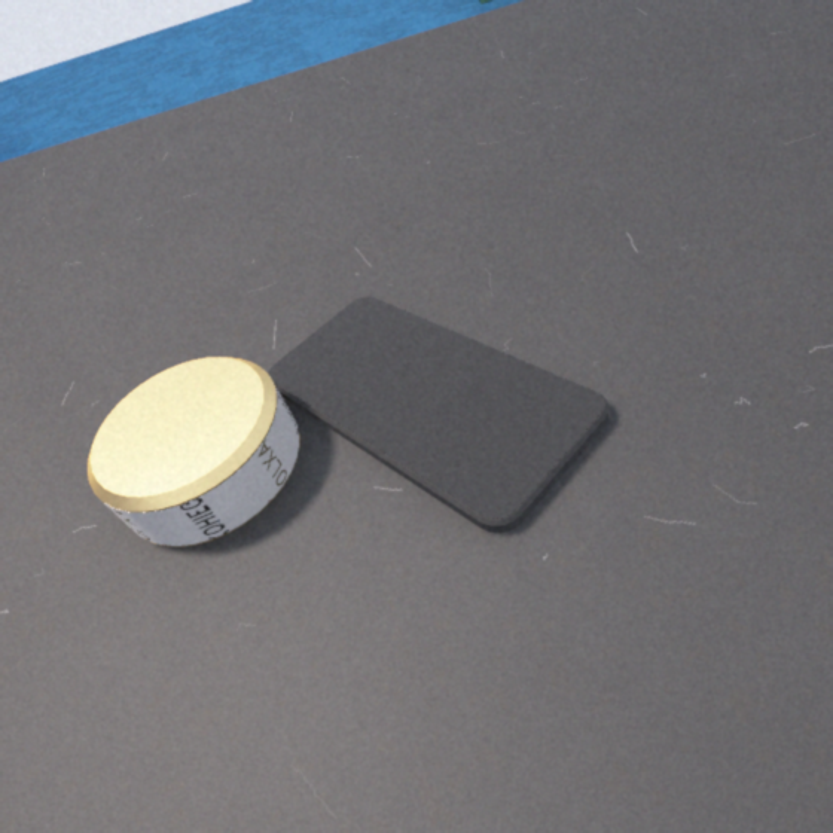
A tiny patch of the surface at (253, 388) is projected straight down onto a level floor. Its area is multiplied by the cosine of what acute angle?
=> Approx. 0 degrees
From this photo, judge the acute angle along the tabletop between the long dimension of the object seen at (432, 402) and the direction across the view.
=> Approx. 44 degrees
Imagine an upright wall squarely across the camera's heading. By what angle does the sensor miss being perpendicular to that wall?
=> Approx. 44 degrees
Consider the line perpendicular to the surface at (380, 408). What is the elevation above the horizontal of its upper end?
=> Approx. 90 degrees
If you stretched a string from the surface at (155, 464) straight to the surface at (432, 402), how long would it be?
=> Approx. 116 millimetres
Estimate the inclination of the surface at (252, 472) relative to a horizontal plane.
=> Approx. 90 degrees
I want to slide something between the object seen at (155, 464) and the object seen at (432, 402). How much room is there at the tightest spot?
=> Approx. 5 millimetres
